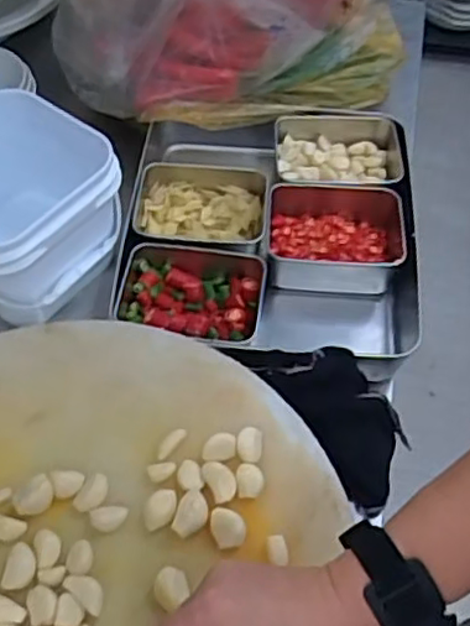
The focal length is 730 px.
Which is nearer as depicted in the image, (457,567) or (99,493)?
(457,567)

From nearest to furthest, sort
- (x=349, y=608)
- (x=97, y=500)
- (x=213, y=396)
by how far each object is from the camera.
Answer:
(x=349, y=608), (x=97, y=500), (x=213, y=396)

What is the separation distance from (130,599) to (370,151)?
1.881 ft

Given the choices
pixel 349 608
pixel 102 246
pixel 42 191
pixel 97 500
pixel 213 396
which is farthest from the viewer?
pixel 42 191

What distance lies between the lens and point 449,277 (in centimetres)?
193.6

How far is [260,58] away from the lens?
2.700 ft

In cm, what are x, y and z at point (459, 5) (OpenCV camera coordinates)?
(67.8, -93.8, 230.5)

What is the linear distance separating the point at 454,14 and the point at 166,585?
2256 millimetres

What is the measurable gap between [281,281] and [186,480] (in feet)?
0.905

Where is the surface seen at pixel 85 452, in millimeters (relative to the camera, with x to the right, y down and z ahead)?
(-116, 108, 559)

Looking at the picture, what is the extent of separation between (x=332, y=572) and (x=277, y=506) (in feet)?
0.412

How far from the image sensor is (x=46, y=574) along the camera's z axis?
0.501 metres

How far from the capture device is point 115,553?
52.2 cm

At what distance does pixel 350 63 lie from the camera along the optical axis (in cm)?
91.5

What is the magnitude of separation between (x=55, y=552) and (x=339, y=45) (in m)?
0.672

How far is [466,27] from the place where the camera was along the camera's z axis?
236.7 cm

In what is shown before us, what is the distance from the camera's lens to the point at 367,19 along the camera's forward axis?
0.947 meters

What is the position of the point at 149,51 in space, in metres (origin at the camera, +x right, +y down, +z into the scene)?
(-0.093, -0.276, 0.771)

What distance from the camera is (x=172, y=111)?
0.825 m

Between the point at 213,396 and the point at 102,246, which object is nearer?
the point at 213,396

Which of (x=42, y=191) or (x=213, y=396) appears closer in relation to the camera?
(x=213, y=396)

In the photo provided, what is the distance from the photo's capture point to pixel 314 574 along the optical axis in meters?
0.423

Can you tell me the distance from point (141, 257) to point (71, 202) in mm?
107
